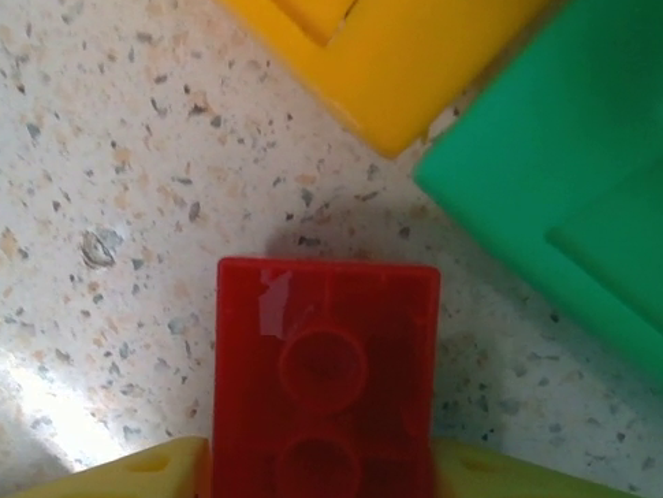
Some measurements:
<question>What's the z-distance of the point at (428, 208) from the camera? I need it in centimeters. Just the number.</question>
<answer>10</answer>
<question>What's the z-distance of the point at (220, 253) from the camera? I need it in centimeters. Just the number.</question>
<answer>10</answer>
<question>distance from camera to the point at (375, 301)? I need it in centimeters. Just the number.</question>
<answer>8</answer>
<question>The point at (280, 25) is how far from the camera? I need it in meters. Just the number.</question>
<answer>0.07</answer>
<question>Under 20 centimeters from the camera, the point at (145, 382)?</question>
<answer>Yes.</answer>
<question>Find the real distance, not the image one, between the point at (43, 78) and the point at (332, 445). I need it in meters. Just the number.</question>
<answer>0.09</answer>
